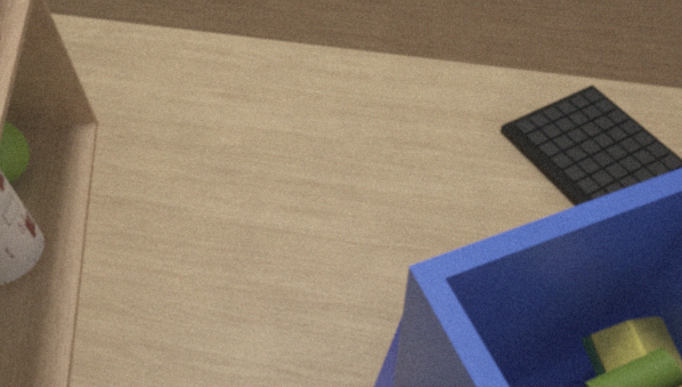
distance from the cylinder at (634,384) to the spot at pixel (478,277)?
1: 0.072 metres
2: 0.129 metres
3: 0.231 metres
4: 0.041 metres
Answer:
2
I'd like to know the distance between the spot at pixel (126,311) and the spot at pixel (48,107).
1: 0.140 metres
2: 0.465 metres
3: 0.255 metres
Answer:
3
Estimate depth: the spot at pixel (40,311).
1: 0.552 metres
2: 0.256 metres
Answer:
1
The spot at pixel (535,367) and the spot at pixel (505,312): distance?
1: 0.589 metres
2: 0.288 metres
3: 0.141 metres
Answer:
3
